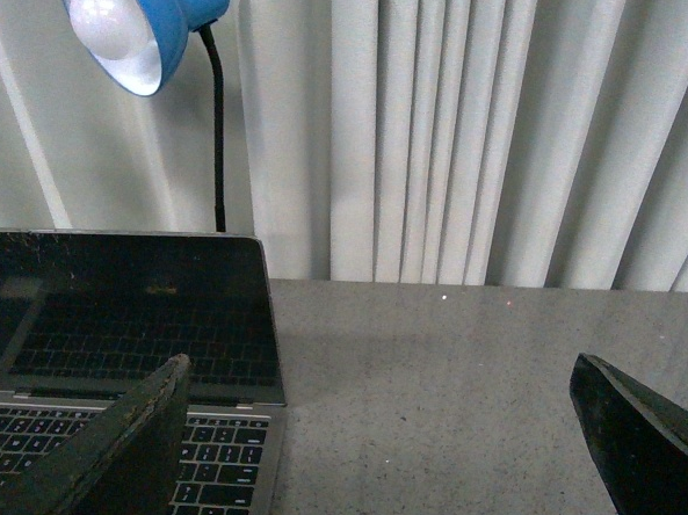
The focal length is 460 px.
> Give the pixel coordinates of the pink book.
This image doesn't seem to have a pink book in it.
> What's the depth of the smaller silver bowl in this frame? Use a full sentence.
I'd need a view that shows the smaller silver bowl, and this one doesn't.
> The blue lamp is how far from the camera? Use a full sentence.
The camera is separated from the blue lamp by 35.0 cm.
